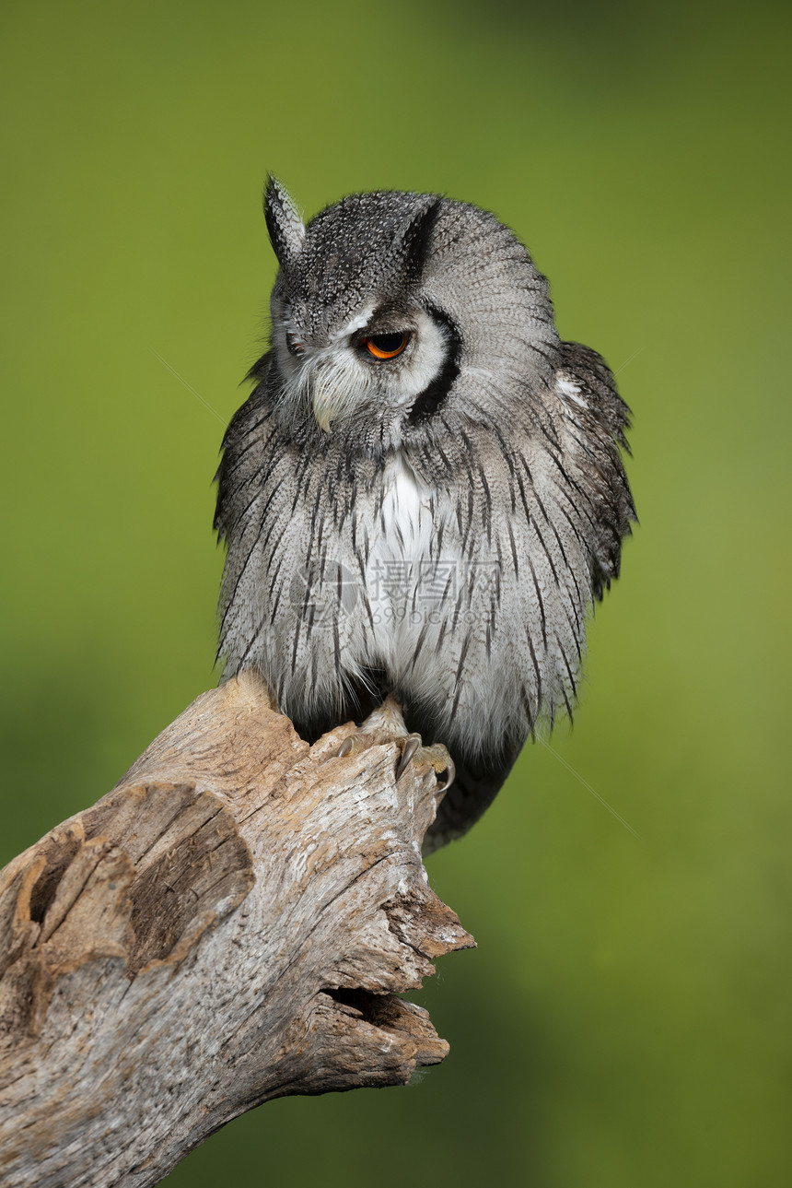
Query: What's the camera depth reading for the owl at (419, 491) in centimetres?
Result: 41.7 cm
Query: Give me the range from the camera to point (553, 617). I need it in centimetres.
Result: 43.9 cm
Query: Depth to point (215, 1007), please. I need it in centimetres.
Result: 32.8 cm
Query: Depth-wise, which is further back, point (192, 1007) or point (268, 555)?
Result: point (268, 555)
Query: Not the pixel distance, the real one: how far is the owl at (419, 491) from point (192, 1007) in centimetres?
Result: 16.4 cm
